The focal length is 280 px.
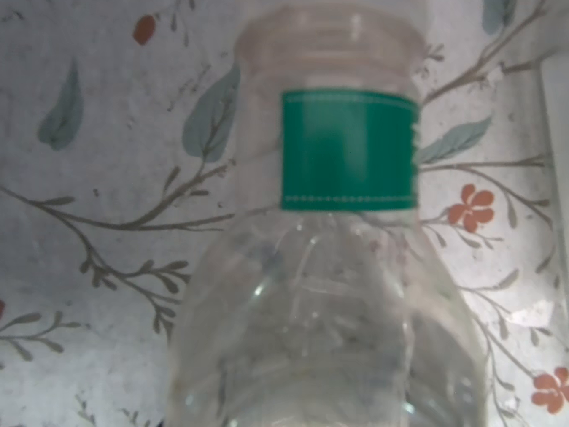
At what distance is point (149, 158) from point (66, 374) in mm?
78

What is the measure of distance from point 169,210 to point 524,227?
121 mm

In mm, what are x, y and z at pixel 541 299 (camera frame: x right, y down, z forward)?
(91, 29, 91)

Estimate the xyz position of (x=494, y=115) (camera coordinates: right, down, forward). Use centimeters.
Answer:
(6.9, -3.0, 8.6)

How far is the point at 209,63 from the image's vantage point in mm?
92

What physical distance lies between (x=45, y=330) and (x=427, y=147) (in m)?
0.143

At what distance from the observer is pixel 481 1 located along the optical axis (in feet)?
0.270

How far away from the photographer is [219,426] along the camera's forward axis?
0.270 ft

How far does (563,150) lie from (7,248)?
187 millimetres

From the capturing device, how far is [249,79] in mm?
91

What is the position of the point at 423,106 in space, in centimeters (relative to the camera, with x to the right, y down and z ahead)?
(4.5, -3.3, 8.8)

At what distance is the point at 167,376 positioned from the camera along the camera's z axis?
106mm

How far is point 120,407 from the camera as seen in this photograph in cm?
10.9

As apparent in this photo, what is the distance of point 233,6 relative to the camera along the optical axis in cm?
8.9

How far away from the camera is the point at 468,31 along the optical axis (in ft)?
0.275

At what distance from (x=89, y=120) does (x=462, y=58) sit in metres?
0.120

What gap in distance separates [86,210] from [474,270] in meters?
0.132

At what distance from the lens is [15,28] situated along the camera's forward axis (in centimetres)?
9.6
